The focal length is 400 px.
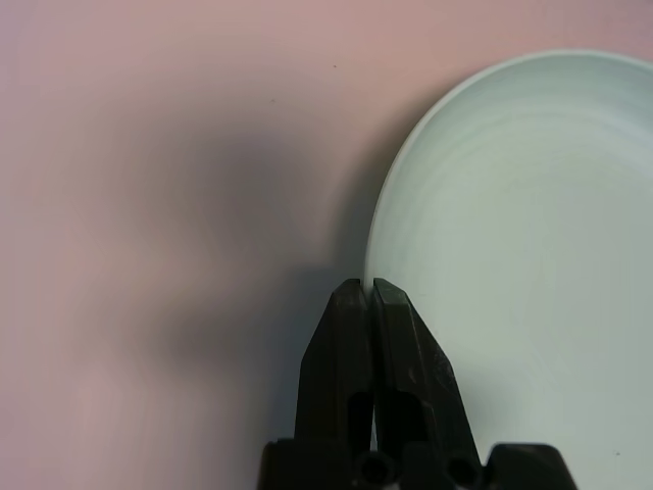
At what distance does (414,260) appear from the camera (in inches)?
5.24

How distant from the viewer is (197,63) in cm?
14.3

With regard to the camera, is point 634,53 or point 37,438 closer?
point 37,438

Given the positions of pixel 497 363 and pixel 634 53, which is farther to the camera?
pixel 634 53

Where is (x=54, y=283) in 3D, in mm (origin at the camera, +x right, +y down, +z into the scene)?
(-90, 12, 130)

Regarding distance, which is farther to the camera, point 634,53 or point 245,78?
point 634,53

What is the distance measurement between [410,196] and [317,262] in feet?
0.13

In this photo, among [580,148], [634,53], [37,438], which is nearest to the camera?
[37,438]

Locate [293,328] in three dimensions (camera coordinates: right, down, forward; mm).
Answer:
(-12, 29, 140)

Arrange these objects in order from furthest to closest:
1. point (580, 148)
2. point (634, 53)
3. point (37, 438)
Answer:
1. point (634, 53)
2. point (580, 148)
3. point (37, 438)

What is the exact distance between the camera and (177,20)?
0.470 feet

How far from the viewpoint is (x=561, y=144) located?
0.14 metres

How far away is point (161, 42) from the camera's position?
0.14m

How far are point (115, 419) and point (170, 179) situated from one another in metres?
0.08

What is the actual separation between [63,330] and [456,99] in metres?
0.15

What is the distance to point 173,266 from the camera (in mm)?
136

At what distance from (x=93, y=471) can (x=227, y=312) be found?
6.5 centimetres

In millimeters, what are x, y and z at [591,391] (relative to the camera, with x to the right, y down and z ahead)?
(94, 52, 142)

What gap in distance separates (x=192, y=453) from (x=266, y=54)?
0.466 feet

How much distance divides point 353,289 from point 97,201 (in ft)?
0.30

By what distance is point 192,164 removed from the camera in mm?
140

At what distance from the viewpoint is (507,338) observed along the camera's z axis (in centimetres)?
13.8

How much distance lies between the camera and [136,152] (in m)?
0.14
